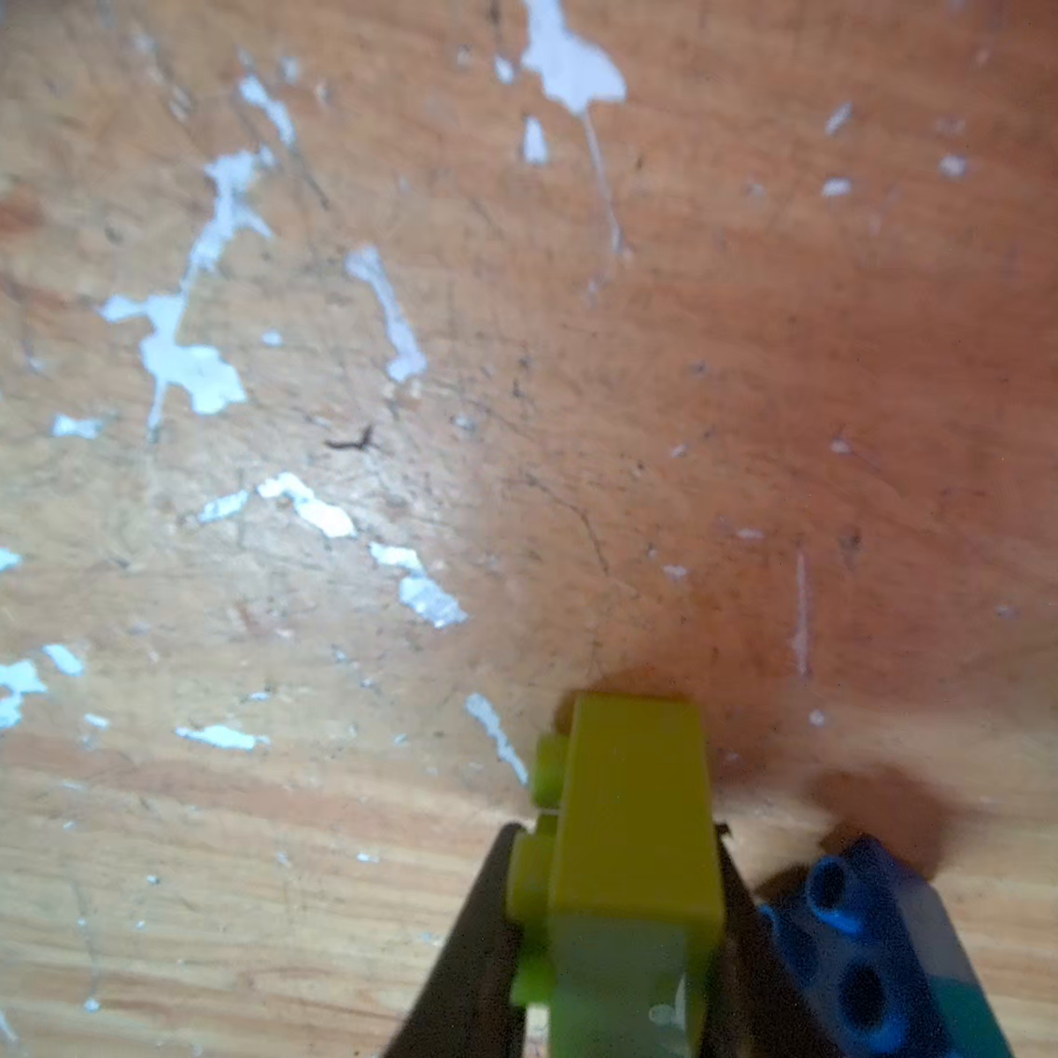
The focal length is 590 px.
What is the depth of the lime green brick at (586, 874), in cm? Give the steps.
Actual size ≈ 2.7 cm
Edges: (507, 874), (720, 874)
Size in pixels = 720 - 507 = 213 px
Distance = focal length · actual size / size in pixels = 590 · 2.7 / 213 = 7.5 cm
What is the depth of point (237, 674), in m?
0.09
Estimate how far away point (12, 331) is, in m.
0.07
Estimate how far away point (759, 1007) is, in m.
0.06
